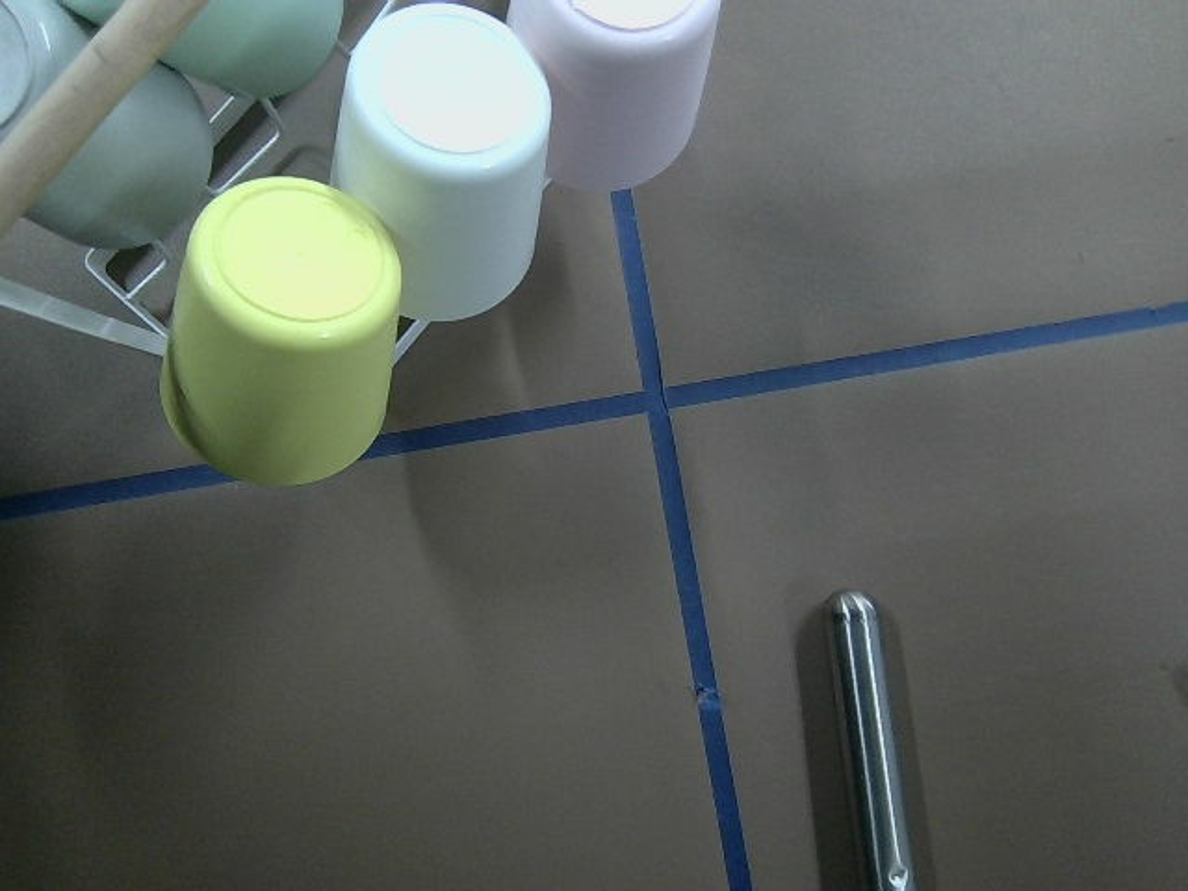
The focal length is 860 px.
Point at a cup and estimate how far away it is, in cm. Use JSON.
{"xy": [283, 333], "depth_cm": 23.0}
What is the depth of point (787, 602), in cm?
38.6
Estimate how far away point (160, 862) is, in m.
0.374
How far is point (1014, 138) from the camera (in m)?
0.398
